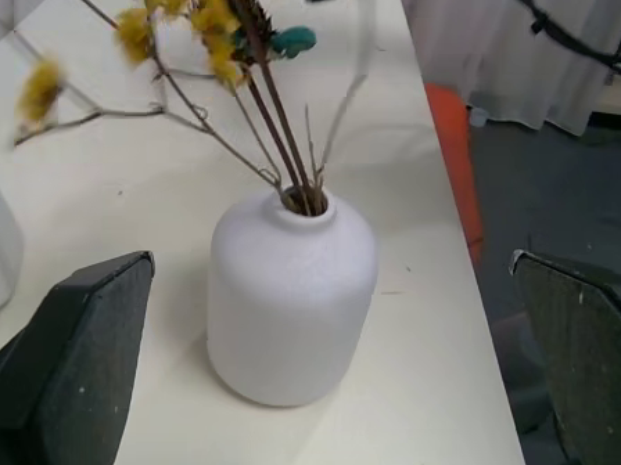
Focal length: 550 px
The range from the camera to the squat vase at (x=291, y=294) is 204 millimetres.
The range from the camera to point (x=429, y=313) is 308 millimetres.
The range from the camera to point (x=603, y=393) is 77 millimetres.
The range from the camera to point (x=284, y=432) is 243 millimetres.
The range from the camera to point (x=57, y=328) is 68 millimetres.
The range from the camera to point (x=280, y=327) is 211 millimetres.
